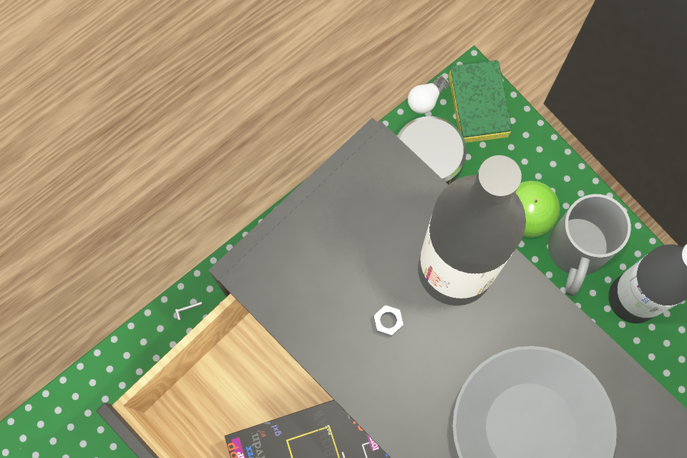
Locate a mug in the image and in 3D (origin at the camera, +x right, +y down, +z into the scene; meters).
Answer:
(592, 233), at (0.292, 0.005, 1.139)

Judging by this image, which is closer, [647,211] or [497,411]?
[497,411]

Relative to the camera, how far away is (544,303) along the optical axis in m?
0.960

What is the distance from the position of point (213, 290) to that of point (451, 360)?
32.1 centimetres

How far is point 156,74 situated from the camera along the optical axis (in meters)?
1.956

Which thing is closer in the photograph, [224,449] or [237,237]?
[224,449]

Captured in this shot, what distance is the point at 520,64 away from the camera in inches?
76.92

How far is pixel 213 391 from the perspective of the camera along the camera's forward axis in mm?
1083

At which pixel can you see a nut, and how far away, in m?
[393,313], 0.945 m

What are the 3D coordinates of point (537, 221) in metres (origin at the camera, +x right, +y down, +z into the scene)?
(0.219, -0.008, 1.092)

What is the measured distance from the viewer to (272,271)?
97.1 cm

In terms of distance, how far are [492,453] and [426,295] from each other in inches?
6.48

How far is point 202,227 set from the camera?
6.145ft

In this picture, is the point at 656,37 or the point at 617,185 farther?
the point at 617,185

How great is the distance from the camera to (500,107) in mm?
1157

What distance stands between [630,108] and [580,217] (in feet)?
1.944

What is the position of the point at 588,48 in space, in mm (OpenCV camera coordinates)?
(414, -305, 1636)

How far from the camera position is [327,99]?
76.31 inches

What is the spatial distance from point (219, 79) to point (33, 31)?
0.398 m
